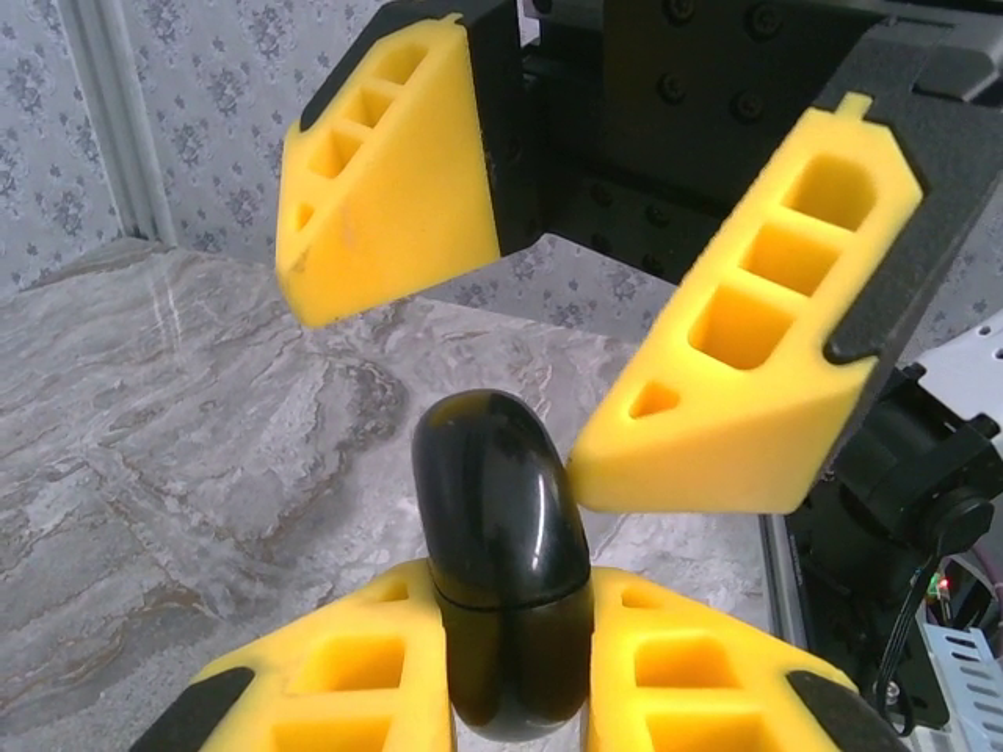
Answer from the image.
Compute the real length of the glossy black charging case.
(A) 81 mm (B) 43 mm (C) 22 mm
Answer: (B) 43 mm
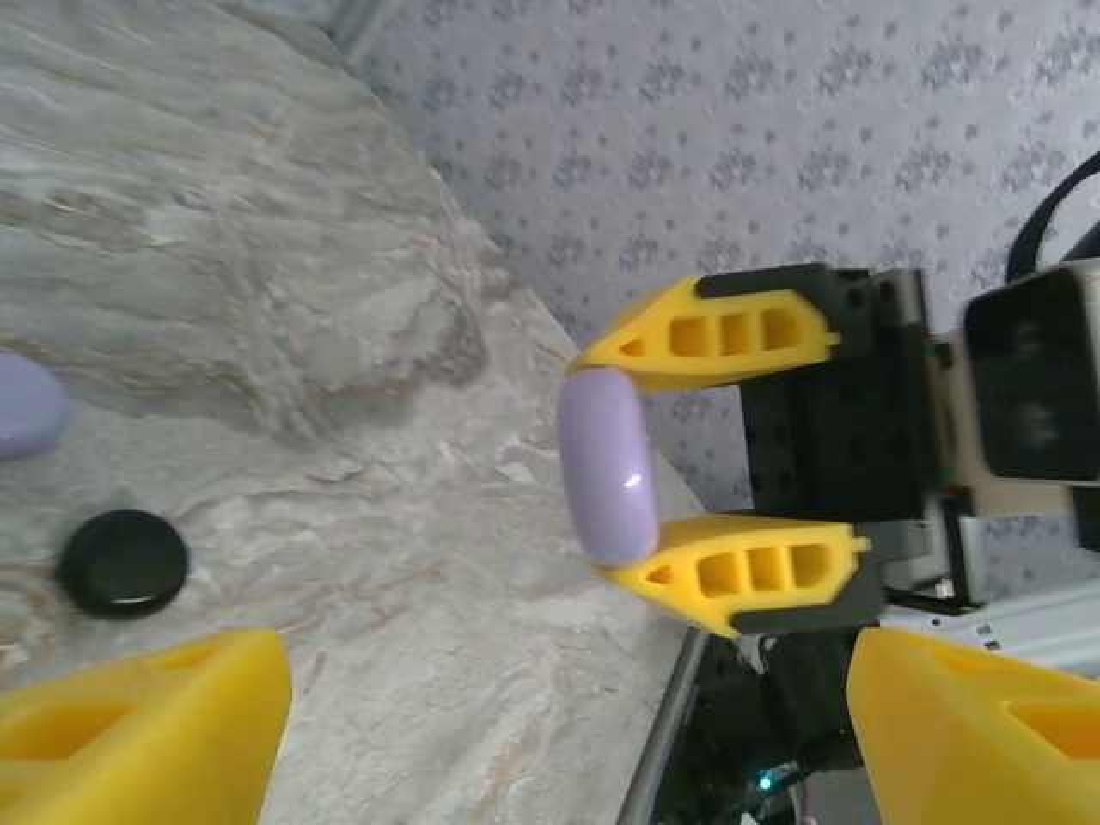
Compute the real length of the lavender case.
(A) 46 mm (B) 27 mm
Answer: (A) 46 mm
